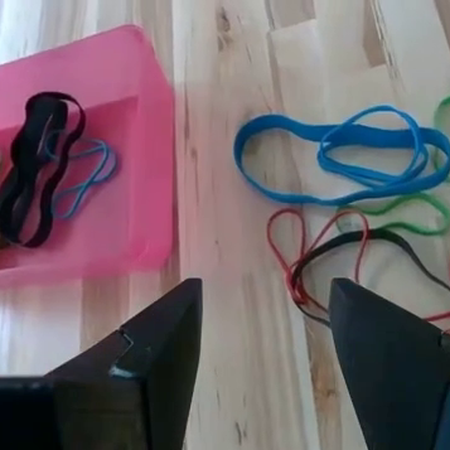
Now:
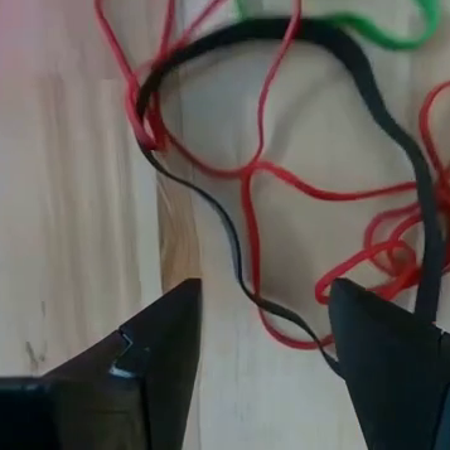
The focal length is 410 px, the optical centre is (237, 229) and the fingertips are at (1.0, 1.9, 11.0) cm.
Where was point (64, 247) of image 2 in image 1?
[256, 363]
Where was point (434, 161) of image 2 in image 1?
out of view
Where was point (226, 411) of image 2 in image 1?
out of view
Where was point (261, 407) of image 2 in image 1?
out of view
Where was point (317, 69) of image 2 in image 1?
[386, 252]
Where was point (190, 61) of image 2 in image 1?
[316, 258]
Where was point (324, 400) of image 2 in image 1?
out of view
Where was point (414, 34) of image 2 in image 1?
[440, 226]
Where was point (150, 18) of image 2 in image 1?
[294, 240]
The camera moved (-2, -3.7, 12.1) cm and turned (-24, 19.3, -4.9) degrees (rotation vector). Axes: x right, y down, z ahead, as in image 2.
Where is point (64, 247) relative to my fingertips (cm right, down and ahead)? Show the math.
In image 1: (256, 363)
Lens distortion: small
With the camera's turn undone = (256, 363) rotated by (24, -19.3, 4.9) degrees = (111, 182)
Shift in y = 182 - 247 = -65 px
Pixels from centre = 182 - 229 = -47 px
Depth = (focal length × move down - pixels from centre × move ahead) / shift = (410 × (-3.7) - (-47) × 12.1) / (-65) = (-1517 - (-568.7)) / (-65) = -948.3 / (-65) = 14.6 cm
Right of the camera = (x - centre x) × depth / focal length = (64 - 237) × 14.6 / 410 = -6.2 cm
Down from the camera = (y - centre y) × depth / focal length = (247 - 229) × 14.6 / 410 = 0.6 cm
Offset = (right, down, depth) - fingertips = (-6.2, 0.6, 14.6) - (1.0, 1.9, 11.0) = (-7.2, -1.3, 3.6) cm
Between the fingers? no
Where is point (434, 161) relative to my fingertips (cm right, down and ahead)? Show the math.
In image 1: out of view, so can't triangulate
Depth ≈ 14.9 cm
Right of the camera = (x - centre x) × depth / focal length = (434 - 237) × 14.9 / 410 = 7.2 cm
Down from the camera = (y - centre y) × depth / focal length = (161 - 229) × 14.9 / 410 = -2.5 cm
Offset = (right, down, depth) - fingertips = (7.2, -2.5, 14.9) - (1.0, 1.9, 11.0) = (6.2, -4.4, 3.9) cm
Between the fingers? no
